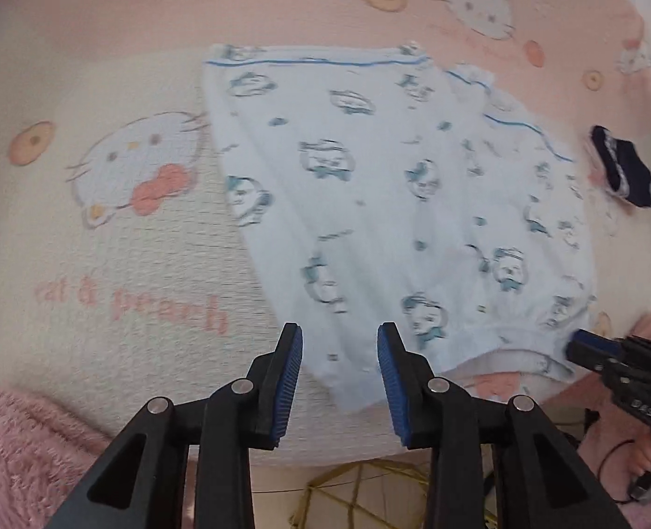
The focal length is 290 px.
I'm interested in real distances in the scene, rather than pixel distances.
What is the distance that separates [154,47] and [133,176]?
0.637 ft

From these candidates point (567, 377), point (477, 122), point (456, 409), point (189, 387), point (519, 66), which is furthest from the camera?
point (519, 66)

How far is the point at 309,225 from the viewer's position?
0.17 m

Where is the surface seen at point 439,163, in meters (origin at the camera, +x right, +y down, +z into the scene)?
(0.088, -0.078, 0.200)

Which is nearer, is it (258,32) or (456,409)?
(456,409)

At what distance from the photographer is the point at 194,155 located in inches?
6.96

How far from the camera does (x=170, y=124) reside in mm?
182

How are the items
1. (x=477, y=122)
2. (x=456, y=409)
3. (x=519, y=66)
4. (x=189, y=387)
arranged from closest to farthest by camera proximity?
1. (x=456, y=409)
2. (x=189, y=387)
3. (x=477, y=122)
4. (x=519, y=66)

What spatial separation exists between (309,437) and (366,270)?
4.03 inches

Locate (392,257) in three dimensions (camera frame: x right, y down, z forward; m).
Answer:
(0.041, -0.004, 0.173)

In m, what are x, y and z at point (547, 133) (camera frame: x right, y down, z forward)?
(0.284, -0.168, 0.259)

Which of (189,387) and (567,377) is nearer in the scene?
(189,387)

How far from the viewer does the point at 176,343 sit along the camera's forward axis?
0.14 m

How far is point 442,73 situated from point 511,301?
24.5cm

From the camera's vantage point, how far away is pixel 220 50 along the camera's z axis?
8.45 inches

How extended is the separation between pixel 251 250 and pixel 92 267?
115 mm

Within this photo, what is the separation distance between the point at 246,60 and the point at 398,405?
285mm

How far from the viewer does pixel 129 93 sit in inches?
7.43

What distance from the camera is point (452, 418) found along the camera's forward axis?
6.0cm

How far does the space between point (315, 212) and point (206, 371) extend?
113 millimetres

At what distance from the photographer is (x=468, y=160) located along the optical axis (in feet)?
0.68

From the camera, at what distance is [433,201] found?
188 millimetres
